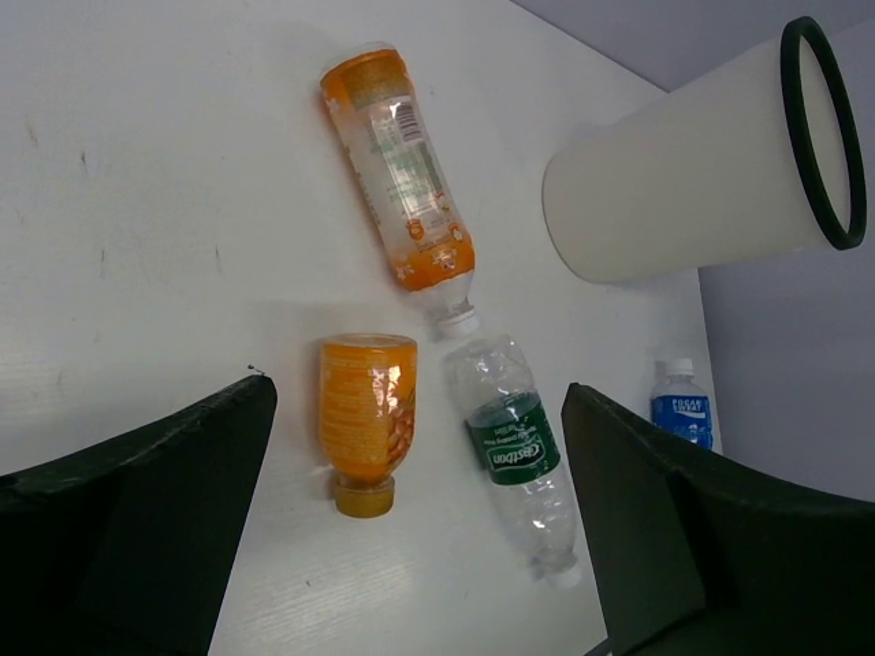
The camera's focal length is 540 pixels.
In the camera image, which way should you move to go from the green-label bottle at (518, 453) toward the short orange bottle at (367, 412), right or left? left
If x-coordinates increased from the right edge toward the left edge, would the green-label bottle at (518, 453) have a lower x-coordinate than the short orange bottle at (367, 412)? yes
